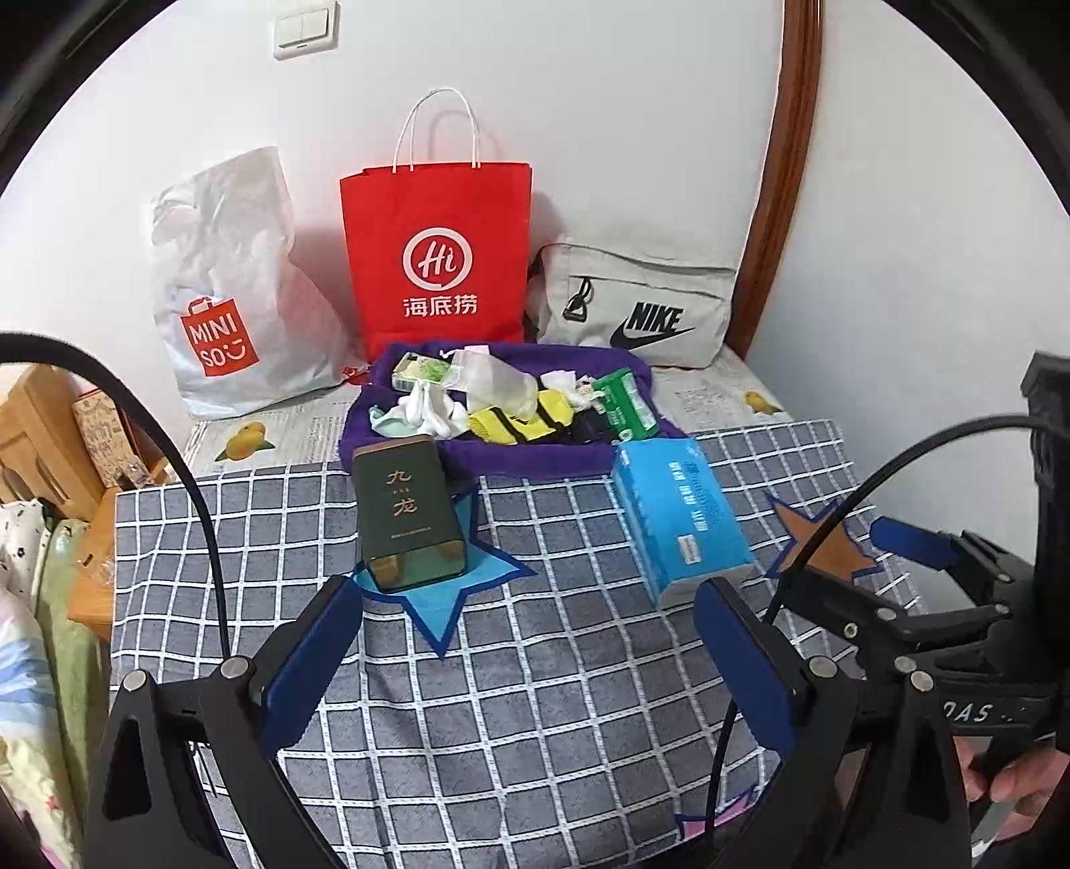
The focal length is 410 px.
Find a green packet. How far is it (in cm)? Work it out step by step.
Location: (625, 398)
Opposite edges: (607, 418), (642, 398)
Span in pixels = sqrt((642 - 607)^2 + (418 - 398)^2) = 40 px
True span: about 5.0 cm
Depth = focal length * true span / span in pixels = 410 * 5.0 / 40 = 51.2 cm
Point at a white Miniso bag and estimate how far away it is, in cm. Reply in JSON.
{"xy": [227, 295], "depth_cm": 32.5}
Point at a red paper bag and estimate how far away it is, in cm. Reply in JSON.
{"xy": [438, 255], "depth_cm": 44.7}
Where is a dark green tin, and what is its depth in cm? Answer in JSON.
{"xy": [408, 512], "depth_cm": 31.3}
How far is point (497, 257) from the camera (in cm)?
46.2
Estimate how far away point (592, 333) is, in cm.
55.4
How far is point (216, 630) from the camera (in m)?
0.269
